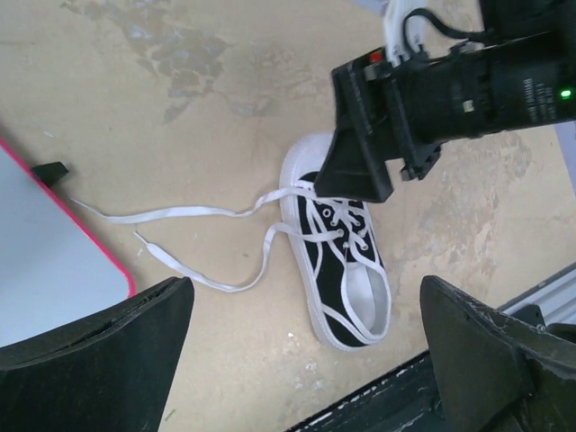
Where along the depth axis is pixel column 359, row 67, counting from the camera?
Answer:
around 25.3 cm
Estimate the distance between the camera and pixel column 524, row 360.
Answer:
around 6.9 cm
distance from camera to pixel column 435, row 86?
Answer:
around 24.7 cm
How far is pixel column 553, row 409 away from pixel column 448, row 368?
Answer:
around 5.3 cm
